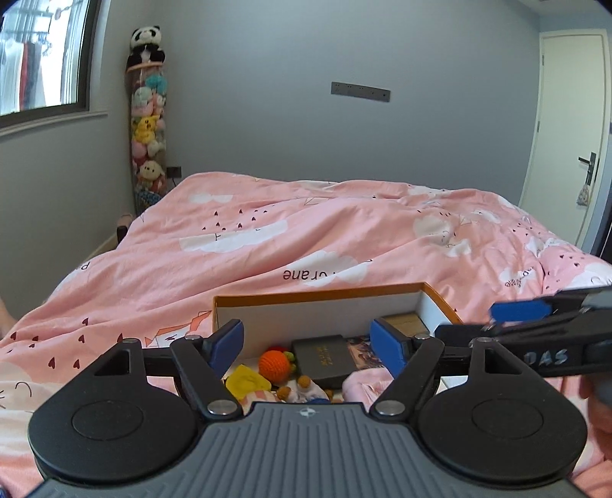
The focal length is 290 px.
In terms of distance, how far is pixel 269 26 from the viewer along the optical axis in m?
1.496

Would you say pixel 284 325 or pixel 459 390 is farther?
pixel 284 325

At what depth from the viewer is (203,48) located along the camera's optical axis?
1525 mm

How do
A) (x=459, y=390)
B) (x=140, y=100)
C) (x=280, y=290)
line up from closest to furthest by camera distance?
(x=459, y=390) → (x=280, y=290) → (x=140, y=100)

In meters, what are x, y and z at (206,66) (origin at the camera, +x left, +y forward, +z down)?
(0.714, 1.591, -1.332)

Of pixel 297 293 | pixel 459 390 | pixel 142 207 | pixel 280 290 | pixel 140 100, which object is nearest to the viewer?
pixel 459 390

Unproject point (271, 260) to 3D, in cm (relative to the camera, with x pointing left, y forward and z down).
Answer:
(6.5, 50.8, 0.8)

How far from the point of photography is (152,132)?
1611 mm

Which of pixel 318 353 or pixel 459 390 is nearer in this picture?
pixel 459 390

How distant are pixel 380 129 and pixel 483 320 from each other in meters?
1.739

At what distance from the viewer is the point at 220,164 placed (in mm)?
1937

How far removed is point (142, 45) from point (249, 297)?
2.073m

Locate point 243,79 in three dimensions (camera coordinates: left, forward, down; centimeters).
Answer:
(44.5, 166.5, -121.8)

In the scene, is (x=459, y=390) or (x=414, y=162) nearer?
(x=459, y=390)

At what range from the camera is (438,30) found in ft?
4.864

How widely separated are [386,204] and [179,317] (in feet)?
1.681

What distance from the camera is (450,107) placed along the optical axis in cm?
177.1

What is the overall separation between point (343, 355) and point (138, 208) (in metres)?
2.019

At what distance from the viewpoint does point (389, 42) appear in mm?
1564

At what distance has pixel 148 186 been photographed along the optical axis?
1.756 metres

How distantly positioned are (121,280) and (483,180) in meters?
2.524

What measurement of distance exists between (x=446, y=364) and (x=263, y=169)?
6.653 ft

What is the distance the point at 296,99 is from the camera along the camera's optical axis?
175.2cm
